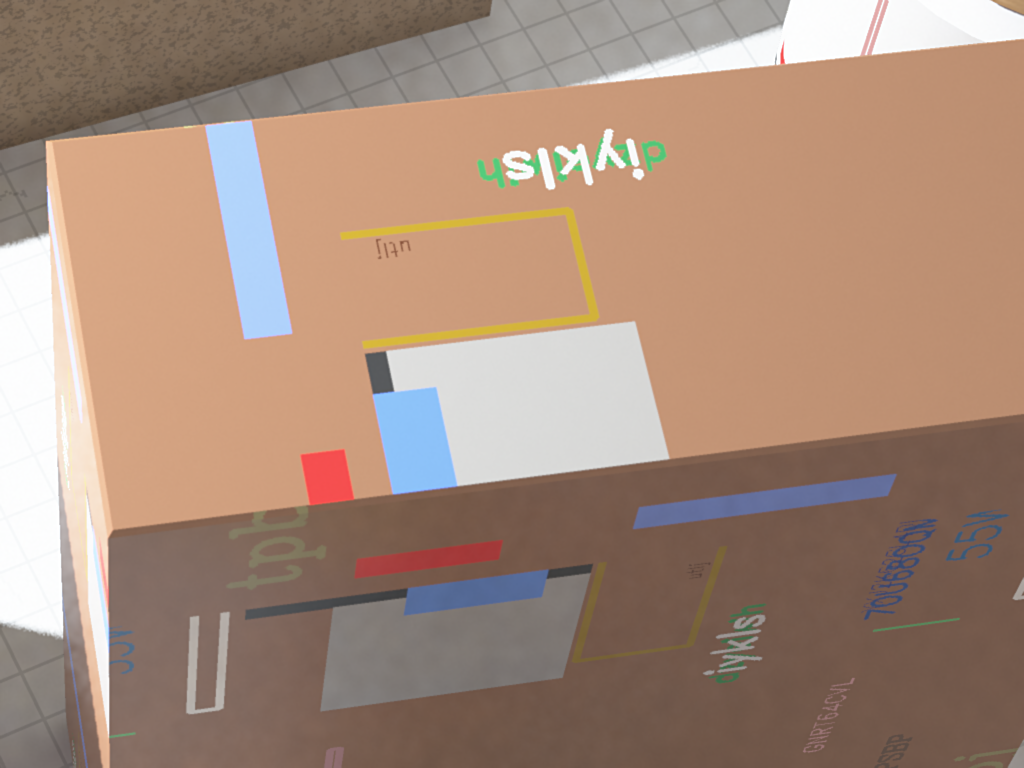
Prompt: What's the z-distance of the surface at (901,209) from the camera?
A: 221 mm B: 485 mm
Response: B: 485 mm

Prompt: is the surface at (428,258) further away than 300 mm from cam
A: No B: Yes
Response: B: Yes

Prompt: Quick one: depth of the surface at (816,679)?
A: 381 mm B: 537 mm
Response: B: 537 mm

Prompt: Checking: how far is the surface at (582,381) from my camera right now?
A: 216 mm B: 465 mm C: 1000 mm
Response: B: 465 mm

Prompt: How far does the camera sit from the surface at (668,267)?
A: 476 mm B: 898 mm
Response: A: 476 mm

Prompt: What's the length of the vector from the surface at (582,381) to the surface at (548,141)?
A: 26 mm B: 41 mm
Response: B: 41 mm

Prompt: Where along the depth axis is the surface at (663,116), counting from the camera?
A: 854 mm B: 1491 mm C: 489 mm
Response: C: 489 mm

Prompt: Depth reading at the surface at (548,141)?
A: 1058 mm B: 485 mm C: 222 mm D: 102 mm
Response: B: 485 mm

